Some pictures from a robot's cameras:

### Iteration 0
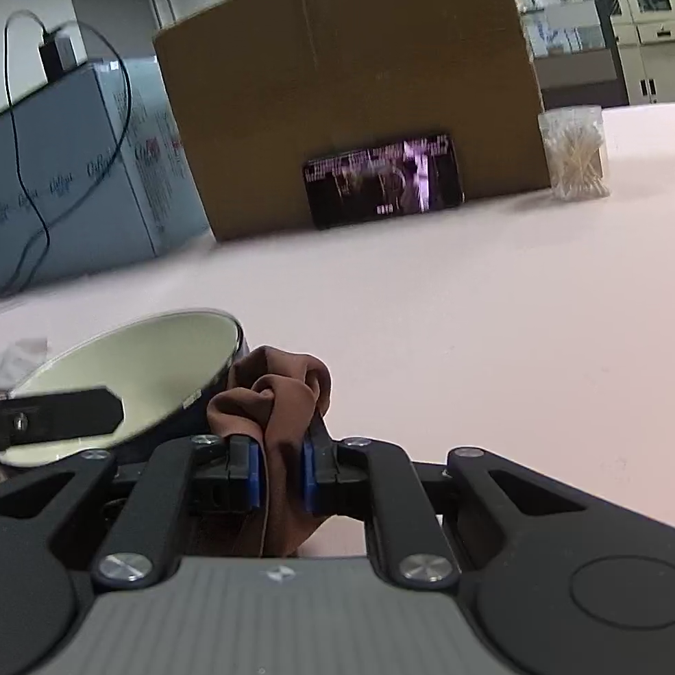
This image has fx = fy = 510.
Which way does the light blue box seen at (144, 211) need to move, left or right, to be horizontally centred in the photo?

right


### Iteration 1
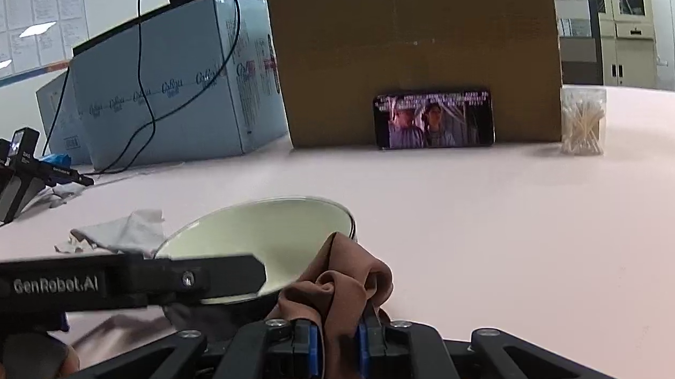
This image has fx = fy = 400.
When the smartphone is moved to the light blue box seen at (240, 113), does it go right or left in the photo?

left

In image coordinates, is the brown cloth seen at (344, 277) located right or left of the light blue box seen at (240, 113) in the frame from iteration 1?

right

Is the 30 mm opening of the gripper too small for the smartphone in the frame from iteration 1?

yes

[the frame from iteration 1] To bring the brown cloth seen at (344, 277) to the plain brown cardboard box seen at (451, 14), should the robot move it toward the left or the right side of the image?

right

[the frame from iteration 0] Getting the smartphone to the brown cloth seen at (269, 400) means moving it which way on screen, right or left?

left

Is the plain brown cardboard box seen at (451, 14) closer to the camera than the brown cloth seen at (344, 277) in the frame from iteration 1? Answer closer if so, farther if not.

farther

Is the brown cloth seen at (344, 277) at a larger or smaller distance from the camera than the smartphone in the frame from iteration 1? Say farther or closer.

closer

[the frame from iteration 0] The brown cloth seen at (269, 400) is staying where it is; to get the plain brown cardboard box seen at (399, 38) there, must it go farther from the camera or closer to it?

closer

